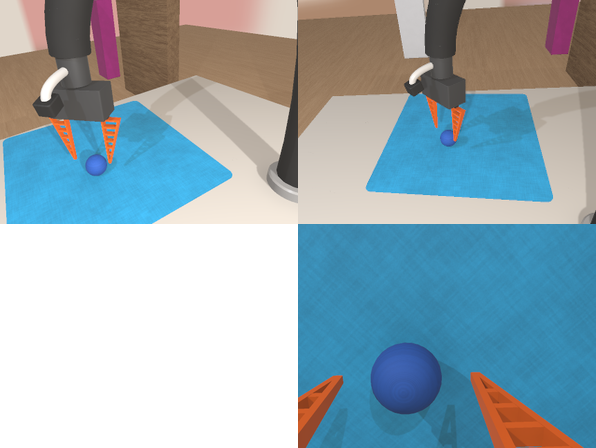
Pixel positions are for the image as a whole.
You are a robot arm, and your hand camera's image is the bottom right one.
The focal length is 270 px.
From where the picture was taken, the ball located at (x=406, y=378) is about 14.3 centimetres away.
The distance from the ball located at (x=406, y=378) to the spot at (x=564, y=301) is 11.5 centimetres.
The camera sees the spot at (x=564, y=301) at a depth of 18.1 centimetres.
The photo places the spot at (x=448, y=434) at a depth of 19.9 centimetres.
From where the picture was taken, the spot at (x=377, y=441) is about 19.7 centimetres away.
